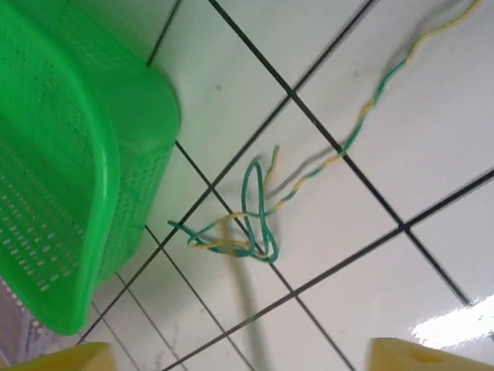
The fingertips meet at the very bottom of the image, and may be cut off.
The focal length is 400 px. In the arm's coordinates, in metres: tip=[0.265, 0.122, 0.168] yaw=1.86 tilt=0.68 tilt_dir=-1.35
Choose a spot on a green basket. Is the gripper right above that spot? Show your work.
Green basket: at (43, 129)
Where the gripper would land: (428, 180)
Error right in the image ≈ -0.378 m
Error up in the image ≈ -0.014 m (measured in the arm's xy plane; from this camera angle, the point appears above the landing spot)
Image right, in the arm's axes = (cos(yaw), sin(yaw)) = (cos(1.86), sin(1.86)) = (-0.285, 0.958)
Image up, in the arm's axes = (-sin(yaw), cos(yaw)) = (-0.958, -0.285)
Move = error right × image right + error up × image up = -0.378 × (-0.285, 0.958) + (-0.014) × (-0.958, -0.285) = (0.121, -0.358) m
Target = tip + move = (0.265, 0.122) + (0.121, -0.358) = (0.386, -0.236) m
Distance to move = √(0.121² + (-0.358)²) = 0.378 m
Lined up (within 0.02 m)? 0.378 ≥ 0.02, so no
